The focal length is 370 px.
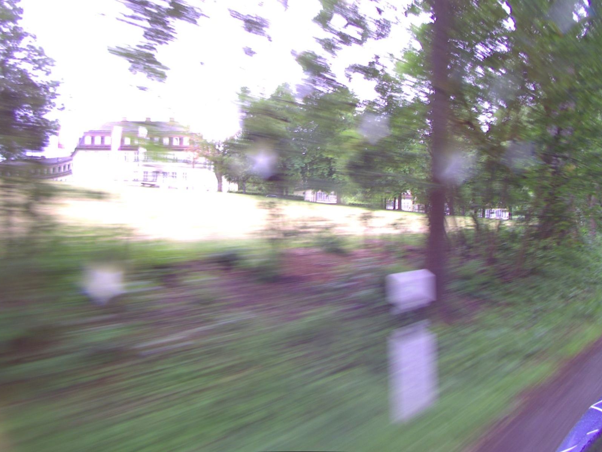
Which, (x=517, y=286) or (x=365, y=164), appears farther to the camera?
(x=365, y=164)

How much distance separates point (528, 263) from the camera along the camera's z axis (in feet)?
31.8

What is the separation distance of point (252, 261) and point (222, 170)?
237 cm

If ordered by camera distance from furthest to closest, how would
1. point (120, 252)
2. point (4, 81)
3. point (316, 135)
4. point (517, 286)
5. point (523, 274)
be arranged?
point (523, 274) > point (517, 286) > point (120, 252) > point (316, 135) > point (4, 81)

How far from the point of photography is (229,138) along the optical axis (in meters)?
7.77

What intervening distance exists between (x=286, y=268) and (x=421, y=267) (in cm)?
239

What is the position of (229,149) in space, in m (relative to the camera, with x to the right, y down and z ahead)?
(-1.49, -1.53, 7.75)

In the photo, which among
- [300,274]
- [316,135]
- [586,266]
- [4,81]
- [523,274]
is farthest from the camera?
[586,266]

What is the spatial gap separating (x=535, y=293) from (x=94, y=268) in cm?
844

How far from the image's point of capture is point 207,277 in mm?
5396

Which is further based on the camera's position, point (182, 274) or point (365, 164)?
point (365, 164)

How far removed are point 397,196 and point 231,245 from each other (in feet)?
14.2

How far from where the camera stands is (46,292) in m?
4.69

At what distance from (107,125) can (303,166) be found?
159 feet

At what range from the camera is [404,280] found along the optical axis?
728 centimetres

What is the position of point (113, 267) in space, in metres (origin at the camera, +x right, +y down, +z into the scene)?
(-2.87, 0.61, 5.73)

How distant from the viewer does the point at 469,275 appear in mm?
7672

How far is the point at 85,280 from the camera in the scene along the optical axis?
16.9 ft

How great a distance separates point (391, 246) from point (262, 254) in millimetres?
4187

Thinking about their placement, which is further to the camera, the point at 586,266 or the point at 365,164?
the point at 586,266

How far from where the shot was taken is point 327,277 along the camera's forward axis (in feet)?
22.7

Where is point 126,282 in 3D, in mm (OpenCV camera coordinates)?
(-2265, 702, 4851)

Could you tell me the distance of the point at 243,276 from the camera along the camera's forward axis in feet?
20.9
